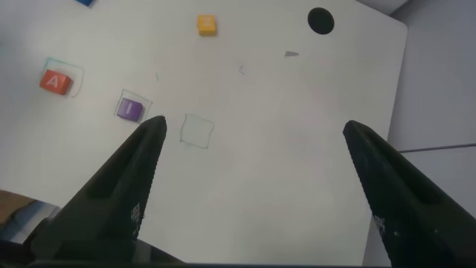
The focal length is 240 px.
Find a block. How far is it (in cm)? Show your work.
Location: (55, 83)
Opposite edges: (51, 91), (60, 73)
Size in pixels = sqrt((60 - 51)**2 + (91 - 73)**2) = 20 px
Physical size ~ 3.0 cm
Depth = focal length * physical size / size in pixels = 240 * 3.0 / 20 = 36.0 cm
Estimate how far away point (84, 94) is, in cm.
38.4
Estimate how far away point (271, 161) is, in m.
0.430
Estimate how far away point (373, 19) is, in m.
0.512
